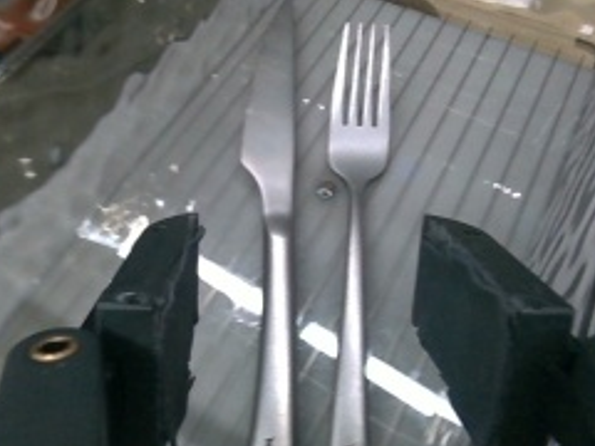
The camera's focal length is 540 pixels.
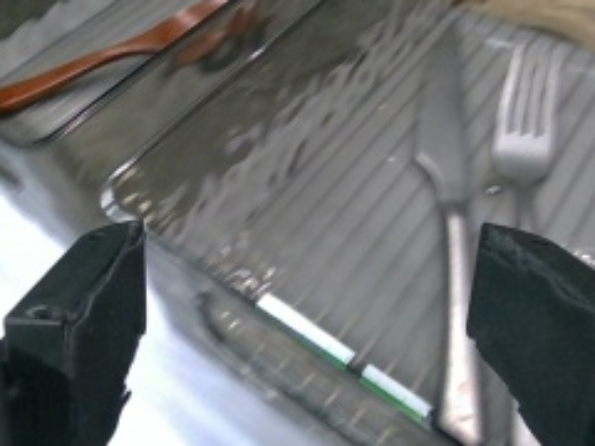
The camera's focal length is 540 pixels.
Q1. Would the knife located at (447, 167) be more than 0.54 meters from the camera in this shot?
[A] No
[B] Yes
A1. [A] No

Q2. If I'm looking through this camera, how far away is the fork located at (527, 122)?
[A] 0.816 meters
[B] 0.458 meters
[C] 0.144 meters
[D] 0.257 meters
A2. [D] 0.257 meters

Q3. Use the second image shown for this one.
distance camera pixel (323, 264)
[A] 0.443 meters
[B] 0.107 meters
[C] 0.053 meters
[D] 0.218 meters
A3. [D] 0.218 meters

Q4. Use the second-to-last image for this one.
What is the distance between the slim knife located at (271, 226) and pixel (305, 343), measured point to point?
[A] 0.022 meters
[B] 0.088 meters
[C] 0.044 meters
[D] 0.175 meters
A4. [C] 0.044 meters

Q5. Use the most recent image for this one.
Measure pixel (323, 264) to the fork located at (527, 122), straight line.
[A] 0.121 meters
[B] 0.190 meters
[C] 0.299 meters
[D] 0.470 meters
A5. [A] 0.121 meters

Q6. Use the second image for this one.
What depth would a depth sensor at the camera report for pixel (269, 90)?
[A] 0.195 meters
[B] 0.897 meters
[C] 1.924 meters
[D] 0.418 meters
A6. [A] 0.195 meters

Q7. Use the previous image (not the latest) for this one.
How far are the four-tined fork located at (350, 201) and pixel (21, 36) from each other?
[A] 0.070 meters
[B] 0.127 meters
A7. [B] 0.127 meters

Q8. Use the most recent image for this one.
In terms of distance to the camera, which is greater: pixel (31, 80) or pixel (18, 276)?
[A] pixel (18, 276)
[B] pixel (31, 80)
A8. [B] pixel (31, 80)

